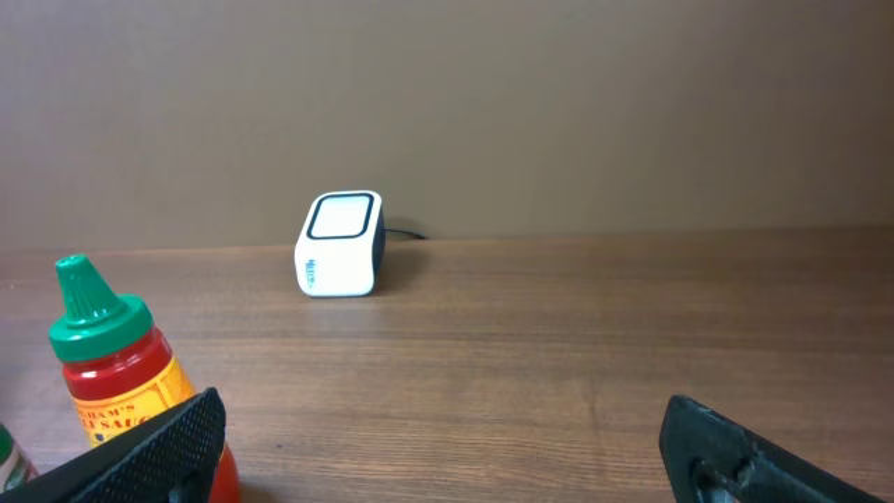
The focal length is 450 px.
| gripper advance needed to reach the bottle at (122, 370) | 9.4 cm |
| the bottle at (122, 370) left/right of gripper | left |
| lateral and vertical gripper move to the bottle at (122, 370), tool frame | left by 15.0 cm / down by 6.7 cm |
